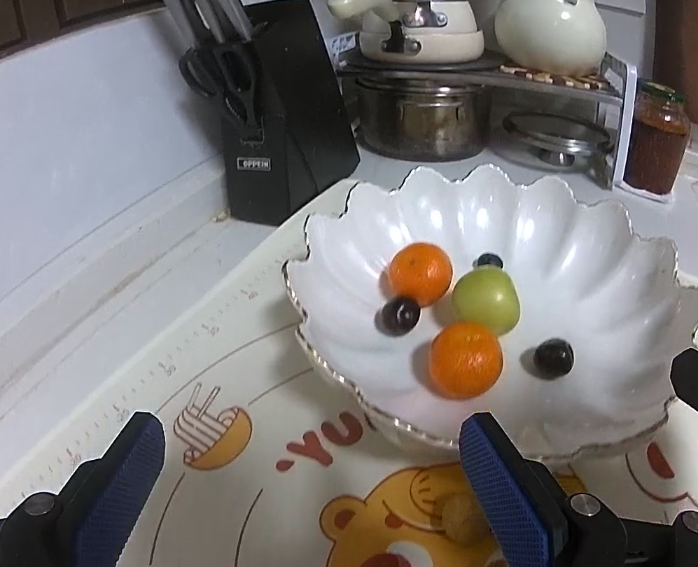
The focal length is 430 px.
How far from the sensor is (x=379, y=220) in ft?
1.144

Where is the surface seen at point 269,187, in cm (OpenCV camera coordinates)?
(-8.0, -9.9, 42.9)

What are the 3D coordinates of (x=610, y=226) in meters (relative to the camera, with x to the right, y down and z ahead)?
(0.221, -0.049, 0.312)

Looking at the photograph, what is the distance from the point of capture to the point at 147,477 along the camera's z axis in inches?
3.62

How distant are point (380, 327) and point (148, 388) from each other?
17.5 cm

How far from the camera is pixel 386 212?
35.3cm

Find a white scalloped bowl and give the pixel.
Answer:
[597, 246]

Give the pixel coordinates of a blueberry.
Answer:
(489,262)

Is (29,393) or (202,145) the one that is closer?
(29,393)

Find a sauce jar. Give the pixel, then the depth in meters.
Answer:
[658,141], 0.428 meters

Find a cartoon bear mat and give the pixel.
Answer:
[247, 526]

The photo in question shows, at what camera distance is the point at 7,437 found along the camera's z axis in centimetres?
24.0

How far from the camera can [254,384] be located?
0.927ft

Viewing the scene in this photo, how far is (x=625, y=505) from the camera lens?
0.609ft

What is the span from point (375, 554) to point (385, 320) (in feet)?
0.502

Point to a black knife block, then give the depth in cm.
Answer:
(285, 106), 37.8 cm

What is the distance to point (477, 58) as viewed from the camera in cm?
52.3

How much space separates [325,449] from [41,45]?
39.2cm

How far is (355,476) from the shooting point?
0.225 metres

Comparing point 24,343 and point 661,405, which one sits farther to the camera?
point 24,343

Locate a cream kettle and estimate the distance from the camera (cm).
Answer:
[552, 25], 42.4 cm

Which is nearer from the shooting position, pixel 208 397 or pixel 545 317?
pixel 208 397

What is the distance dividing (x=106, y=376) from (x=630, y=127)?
2.003ft
